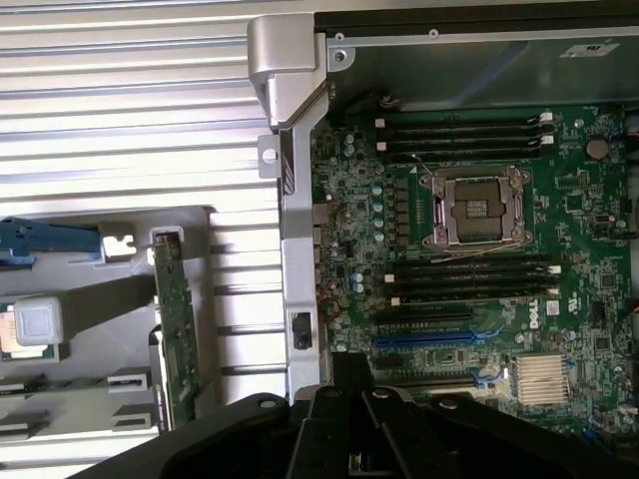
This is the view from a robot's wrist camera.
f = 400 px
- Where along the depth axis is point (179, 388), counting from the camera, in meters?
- 0.318 meters
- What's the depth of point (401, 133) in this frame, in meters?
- 0.354 meters
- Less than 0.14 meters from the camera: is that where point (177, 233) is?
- no
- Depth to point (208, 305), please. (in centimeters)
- 37.5 centimeters
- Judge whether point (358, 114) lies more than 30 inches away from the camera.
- no
